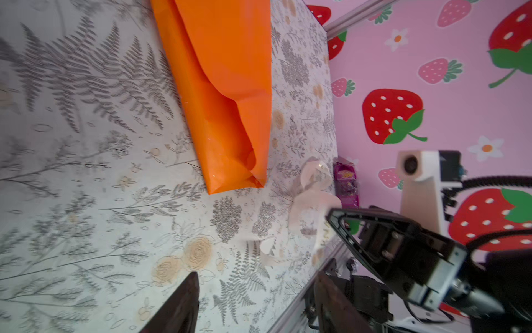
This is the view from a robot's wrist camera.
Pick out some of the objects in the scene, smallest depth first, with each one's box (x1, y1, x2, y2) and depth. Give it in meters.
orange paper bag: [152, 0, 271, 194]; 0.222 m
purple package: [334, 161, 359, 209]; 0.610 m

